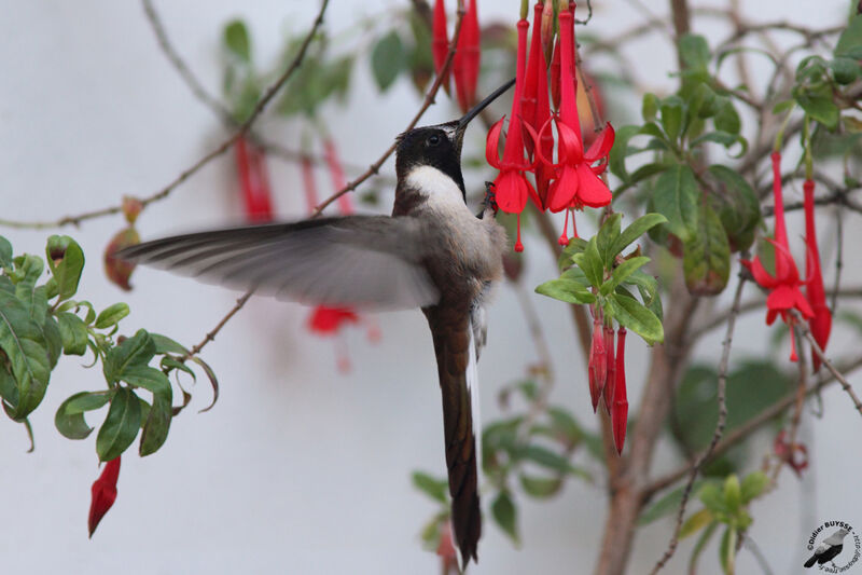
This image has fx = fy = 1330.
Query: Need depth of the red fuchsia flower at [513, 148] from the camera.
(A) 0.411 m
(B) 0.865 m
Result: (A) 0.411 m
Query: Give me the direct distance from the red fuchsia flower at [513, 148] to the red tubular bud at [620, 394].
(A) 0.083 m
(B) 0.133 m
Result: (A) 0.083 m
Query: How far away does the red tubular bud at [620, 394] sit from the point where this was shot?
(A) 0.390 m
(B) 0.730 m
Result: (A) 0.390 m
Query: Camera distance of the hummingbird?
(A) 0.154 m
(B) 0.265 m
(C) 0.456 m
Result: (C) 0.456 m
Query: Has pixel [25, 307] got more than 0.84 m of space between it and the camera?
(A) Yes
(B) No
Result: (B) No
